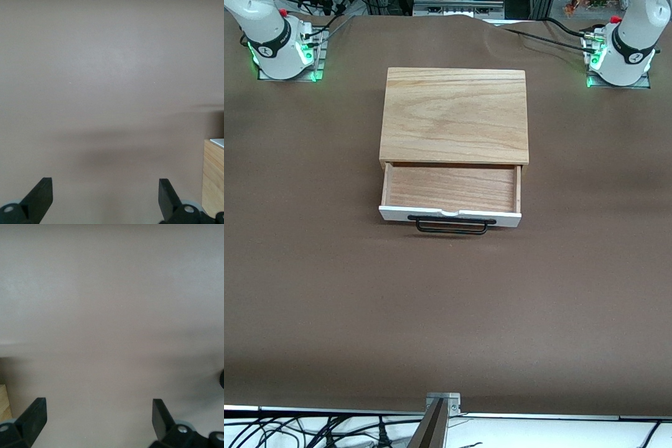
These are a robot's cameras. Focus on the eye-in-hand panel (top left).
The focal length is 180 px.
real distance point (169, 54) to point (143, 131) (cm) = 26.4
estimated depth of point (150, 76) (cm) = 58.8
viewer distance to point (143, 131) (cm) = 61.4
